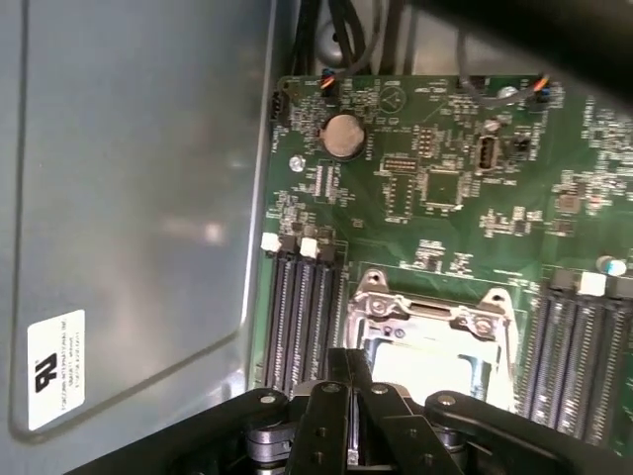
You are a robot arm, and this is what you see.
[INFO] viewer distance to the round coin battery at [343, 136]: 18.4 centimeters
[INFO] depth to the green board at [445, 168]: 17.5 centimeters
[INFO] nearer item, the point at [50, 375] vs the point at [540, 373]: the point at [50, 375]
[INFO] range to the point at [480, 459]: 9.7 centimeters
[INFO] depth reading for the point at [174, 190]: 14.4 centimeters
